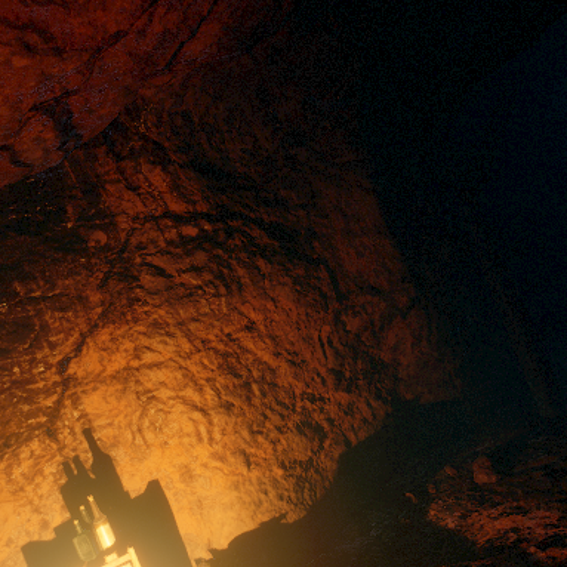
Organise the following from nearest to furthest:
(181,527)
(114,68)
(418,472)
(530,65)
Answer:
(114,68) → (181,527) → (418,472) → (530,65)

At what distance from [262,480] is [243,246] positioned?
2422mm

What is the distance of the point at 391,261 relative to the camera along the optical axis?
5.62 meters

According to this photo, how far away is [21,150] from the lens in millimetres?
4105

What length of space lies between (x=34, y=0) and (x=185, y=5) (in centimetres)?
93

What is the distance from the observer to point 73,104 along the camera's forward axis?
389 centimetres

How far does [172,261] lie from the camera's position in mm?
4836

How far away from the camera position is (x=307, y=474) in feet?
16.1

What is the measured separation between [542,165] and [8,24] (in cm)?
624

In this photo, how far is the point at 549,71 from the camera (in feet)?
20.5

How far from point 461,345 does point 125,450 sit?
424 cm

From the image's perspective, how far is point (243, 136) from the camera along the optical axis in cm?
524

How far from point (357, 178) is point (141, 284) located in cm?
262

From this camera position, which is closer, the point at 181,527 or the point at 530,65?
the point at 181,527

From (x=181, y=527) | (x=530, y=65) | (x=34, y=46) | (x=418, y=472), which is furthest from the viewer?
(x=530, y=65)

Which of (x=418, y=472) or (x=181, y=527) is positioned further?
(x=418, y=472)

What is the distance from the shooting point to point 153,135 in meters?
4.46

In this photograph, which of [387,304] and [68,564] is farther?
[387,304]

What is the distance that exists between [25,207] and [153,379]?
2.15 metres

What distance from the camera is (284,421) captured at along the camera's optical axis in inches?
198

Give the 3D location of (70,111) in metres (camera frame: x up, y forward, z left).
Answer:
(1.40, 3.96, 1.77)

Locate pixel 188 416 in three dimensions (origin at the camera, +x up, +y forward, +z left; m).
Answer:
(-1.34, 4.60, 0.95)

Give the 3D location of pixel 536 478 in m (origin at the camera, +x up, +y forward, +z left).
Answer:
(-1.88, 4.49, -2.41)
